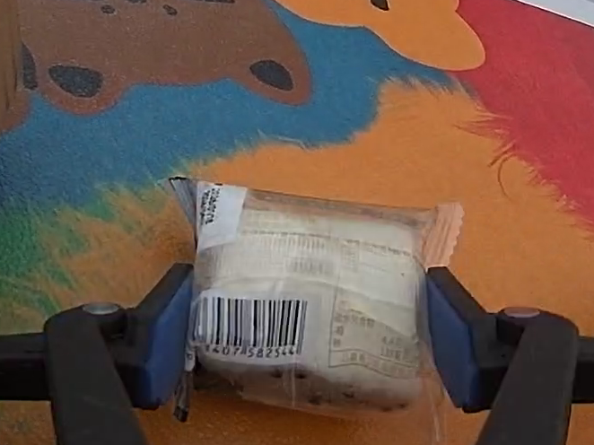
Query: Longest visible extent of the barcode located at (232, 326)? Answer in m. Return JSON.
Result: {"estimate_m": 0.022}
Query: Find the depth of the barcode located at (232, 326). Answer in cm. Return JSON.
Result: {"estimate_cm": 13.1}
